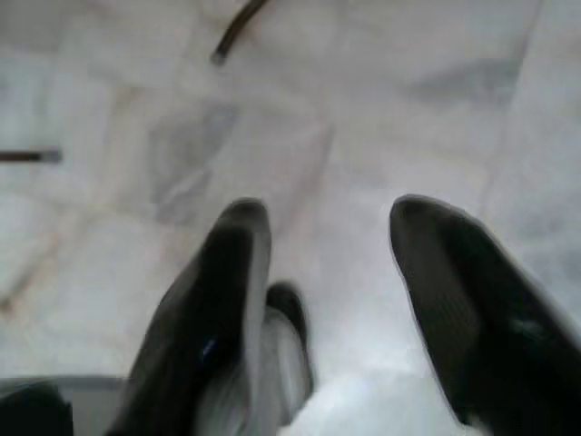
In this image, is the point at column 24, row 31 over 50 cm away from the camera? Yes
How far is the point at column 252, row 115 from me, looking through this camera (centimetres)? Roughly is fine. Somewhere near 69 cm.
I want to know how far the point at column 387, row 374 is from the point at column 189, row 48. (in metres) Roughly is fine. ~0.74 m
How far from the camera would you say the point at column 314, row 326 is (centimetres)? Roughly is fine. Close to 64 cm.
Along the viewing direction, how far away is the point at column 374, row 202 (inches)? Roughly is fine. The depth is 25 in.
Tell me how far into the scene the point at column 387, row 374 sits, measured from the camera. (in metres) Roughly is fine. The camera is 0.61 m from the point at column 387, row 374.
